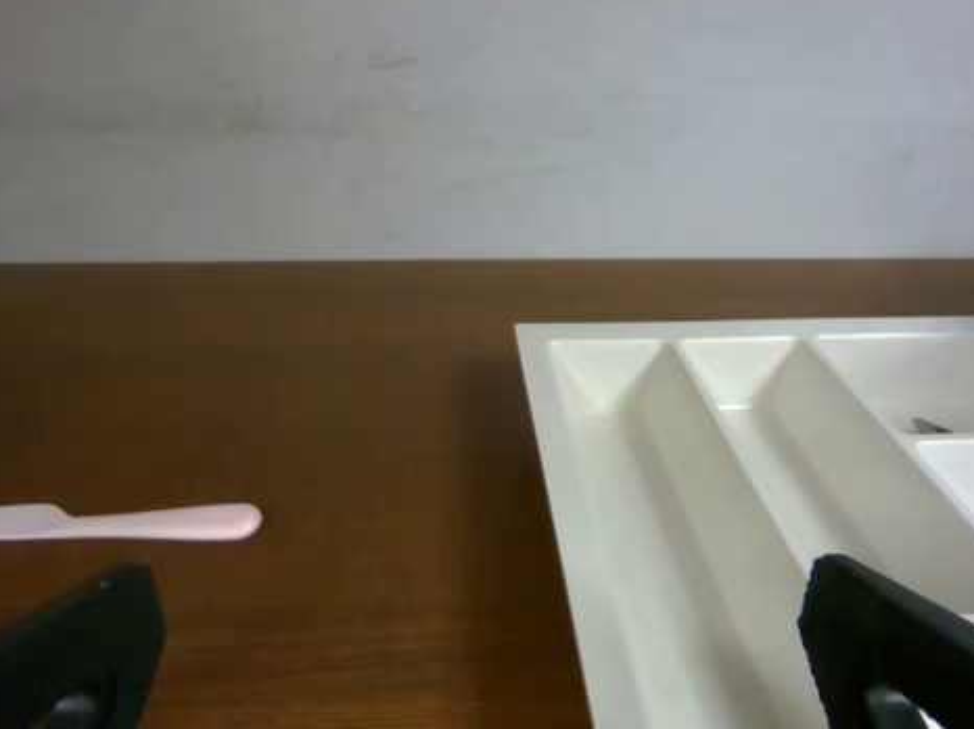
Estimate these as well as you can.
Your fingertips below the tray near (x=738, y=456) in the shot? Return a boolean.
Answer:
True.
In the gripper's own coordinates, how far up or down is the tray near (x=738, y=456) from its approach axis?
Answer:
Down 11.0 centimeters.
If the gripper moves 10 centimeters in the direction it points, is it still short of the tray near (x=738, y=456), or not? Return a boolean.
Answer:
True
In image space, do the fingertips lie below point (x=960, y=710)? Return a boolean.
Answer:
False.
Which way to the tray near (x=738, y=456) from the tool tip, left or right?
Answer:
Right.
